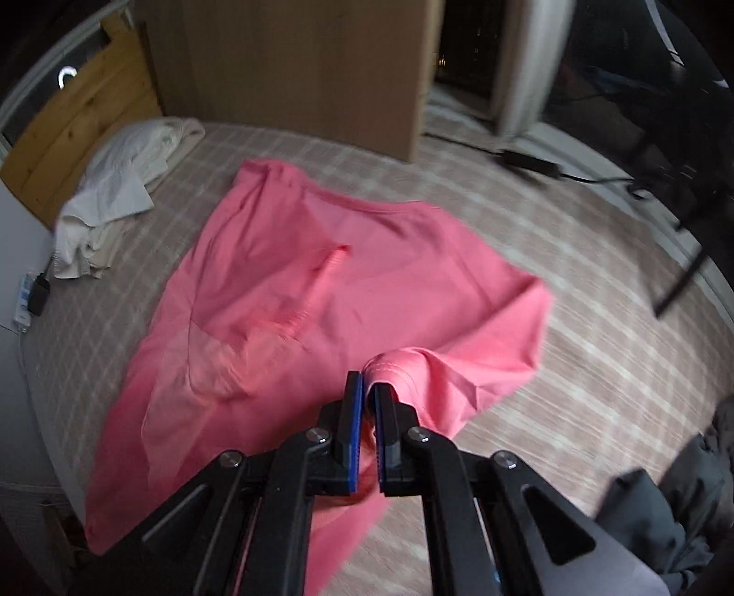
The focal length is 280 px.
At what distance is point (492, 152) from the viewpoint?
0.27 m

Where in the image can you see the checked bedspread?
(596, 321)

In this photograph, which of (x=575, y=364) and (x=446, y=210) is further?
(x=446, y=210)

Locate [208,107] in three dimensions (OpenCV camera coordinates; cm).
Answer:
(-25.3, -31.5, 31.3)

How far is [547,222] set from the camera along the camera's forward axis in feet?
0.77

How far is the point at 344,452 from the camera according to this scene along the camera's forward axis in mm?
73

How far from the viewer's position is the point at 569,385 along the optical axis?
180mm

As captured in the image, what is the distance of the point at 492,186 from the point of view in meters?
0.25

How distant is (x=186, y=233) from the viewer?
27.1cm

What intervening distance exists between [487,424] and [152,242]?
408mm

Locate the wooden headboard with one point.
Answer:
(69, 137)

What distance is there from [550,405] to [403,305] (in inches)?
5.70

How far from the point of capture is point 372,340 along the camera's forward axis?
19.8 cm

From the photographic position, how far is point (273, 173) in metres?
0.27

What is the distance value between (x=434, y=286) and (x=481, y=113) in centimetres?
27.2

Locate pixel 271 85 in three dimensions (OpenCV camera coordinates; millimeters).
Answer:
(-113, -260, 244)

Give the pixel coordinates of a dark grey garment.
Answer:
(678, 499)

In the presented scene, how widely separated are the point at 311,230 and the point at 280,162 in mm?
107

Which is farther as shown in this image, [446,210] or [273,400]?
[446,210]

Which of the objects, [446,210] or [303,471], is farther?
[446,210]
